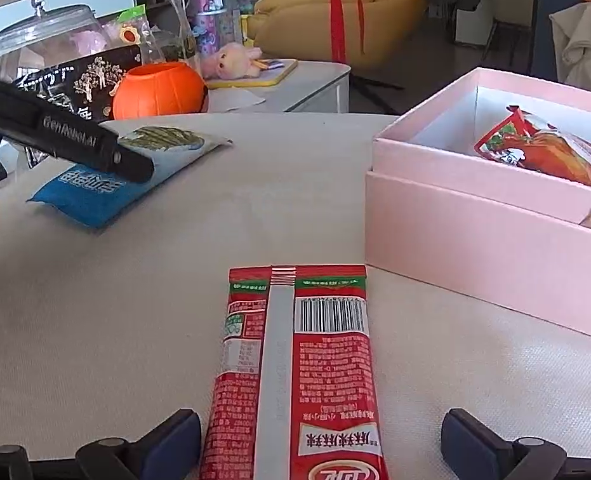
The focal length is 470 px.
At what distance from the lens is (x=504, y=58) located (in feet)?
10.023

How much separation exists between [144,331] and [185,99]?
547mm

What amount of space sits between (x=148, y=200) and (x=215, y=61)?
82.7 cm

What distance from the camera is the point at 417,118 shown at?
24.1 cm

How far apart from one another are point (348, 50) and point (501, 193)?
5.845 ft

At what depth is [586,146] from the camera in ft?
0.877

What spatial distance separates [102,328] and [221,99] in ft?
2.677

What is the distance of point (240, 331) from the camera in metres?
0.188

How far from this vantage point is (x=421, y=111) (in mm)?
244

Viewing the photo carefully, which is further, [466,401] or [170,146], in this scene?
[170,146]

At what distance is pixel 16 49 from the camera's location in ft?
2.395

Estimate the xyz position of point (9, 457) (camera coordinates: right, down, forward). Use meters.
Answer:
(-0.058, 0.040, 0.074)

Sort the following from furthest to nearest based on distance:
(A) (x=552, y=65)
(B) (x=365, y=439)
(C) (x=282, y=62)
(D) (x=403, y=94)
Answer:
(D) (x=403, y=94), (A) (x=552, y=65), (C) (x=282, y=62), (B) (x=365, y=439)

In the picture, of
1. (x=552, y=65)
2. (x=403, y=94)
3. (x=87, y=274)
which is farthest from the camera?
(x=403, y=94)

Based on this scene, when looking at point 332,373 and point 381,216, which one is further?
point 381,216

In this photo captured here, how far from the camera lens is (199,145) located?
36.0 cm

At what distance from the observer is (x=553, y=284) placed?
17.9cm

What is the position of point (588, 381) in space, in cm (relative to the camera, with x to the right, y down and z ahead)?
(11.8, 5.3, 15.8)

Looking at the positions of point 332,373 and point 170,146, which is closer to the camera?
point 332,373

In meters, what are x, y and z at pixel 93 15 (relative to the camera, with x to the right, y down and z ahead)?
(-0.396, -0.453, 0.800)

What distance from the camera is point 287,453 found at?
13.7 centimetres

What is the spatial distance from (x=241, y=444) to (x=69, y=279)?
15.5cm

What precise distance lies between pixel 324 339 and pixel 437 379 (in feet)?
0.152
